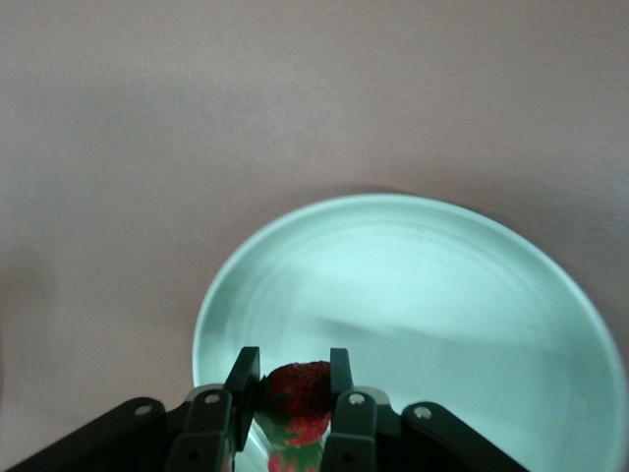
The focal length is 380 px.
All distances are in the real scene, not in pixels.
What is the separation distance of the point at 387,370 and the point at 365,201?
0.092m

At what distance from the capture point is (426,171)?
0.179 metres

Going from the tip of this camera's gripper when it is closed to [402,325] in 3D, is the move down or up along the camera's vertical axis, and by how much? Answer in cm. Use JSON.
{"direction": "up", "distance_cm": 1.9}

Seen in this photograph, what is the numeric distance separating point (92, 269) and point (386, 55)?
0.215m

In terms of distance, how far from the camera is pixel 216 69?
0.195 m

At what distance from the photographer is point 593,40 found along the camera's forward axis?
0.154 m

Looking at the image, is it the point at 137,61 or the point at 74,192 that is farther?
the point at 74,192

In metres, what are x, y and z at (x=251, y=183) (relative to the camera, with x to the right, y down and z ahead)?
(-0.035, -0.030, 0.203)

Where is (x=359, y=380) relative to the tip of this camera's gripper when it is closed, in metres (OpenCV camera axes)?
(0.033, 0.013, 0.039)

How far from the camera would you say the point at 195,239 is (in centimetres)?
21.9

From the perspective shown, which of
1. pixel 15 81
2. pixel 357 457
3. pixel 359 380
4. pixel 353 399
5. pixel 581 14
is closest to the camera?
pixel 357 457

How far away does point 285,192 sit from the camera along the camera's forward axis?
0.199 meters

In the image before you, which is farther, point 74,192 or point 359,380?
point 74,192

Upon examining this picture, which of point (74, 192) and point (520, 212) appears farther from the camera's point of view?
point (74, 192)

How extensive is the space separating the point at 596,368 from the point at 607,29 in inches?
5.43

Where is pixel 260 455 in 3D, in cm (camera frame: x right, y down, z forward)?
(-3.3, 12.4, 21.8)

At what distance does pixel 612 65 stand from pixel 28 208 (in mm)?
325

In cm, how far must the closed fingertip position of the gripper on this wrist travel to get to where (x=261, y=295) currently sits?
5.4

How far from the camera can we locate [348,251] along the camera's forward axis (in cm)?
18.8

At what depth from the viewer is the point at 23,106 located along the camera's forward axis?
0.757 feet

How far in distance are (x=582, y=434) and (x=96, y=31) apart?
0.315m

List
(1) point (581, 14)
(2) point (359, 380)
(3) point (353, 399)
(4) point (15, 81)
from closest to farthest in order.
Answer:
(3) point (353, 399)
(1) point (581, 14)
(2) point (359, 380)
(4) point (15, 81)

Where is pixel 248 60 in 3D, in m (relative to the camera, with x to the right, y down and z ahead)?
(-0.035, -0.090, 0.191)

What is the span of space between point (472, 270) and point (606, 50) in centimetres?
10.4

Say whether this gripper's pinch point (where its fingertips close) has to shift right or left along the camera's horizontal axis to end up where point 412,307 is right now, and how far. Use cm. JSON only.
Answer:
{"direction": "right", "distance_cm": 5.7}

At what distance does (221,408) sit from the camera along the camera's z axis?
0.112 metres

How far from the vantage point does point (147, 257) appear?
0.752 ft
